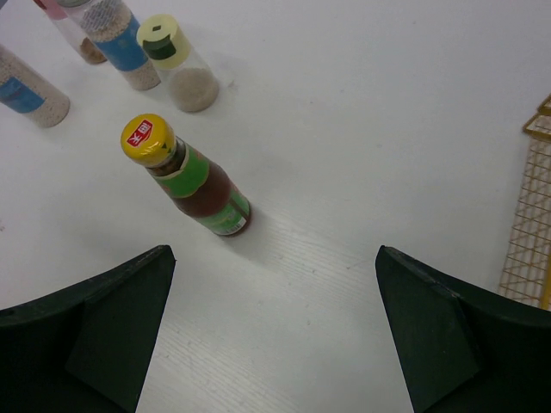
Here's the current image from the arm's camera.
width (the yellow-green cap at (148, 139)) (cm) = 3.2
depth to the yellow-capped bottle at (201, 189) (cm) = 26.6
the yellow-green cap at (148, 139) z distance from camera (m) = 0.208
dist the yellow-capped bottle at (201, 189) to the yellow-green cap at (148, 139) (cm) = 6.8
